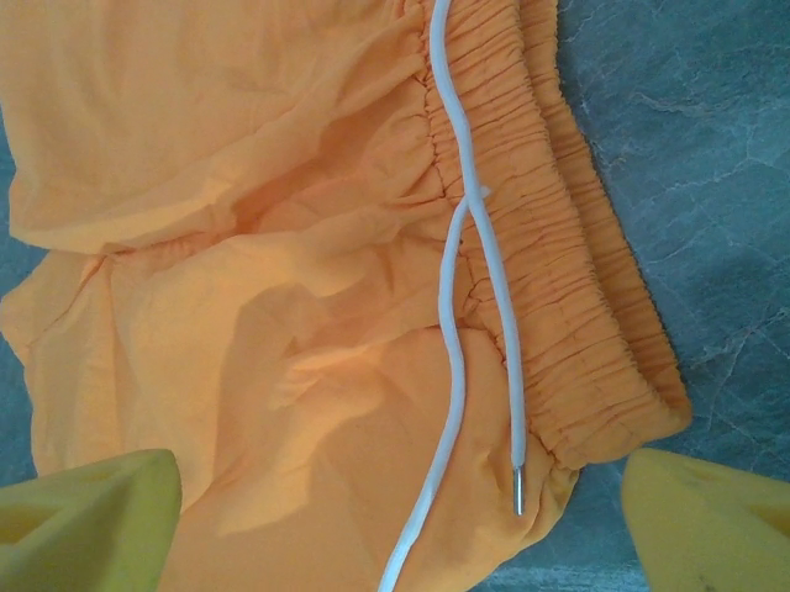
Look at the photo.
If the image is cropped to the columns between its right edge and the gathered waistband @ x=593, y=310's center, is the white drawstring @ x=456, y=358's center inside the crop?
=> No
In the camera view, does sliding the gathered waistband @ x=593, y=310 toward the white drawstring @ x=456, y=358 mean moving it right or left?
=> Left
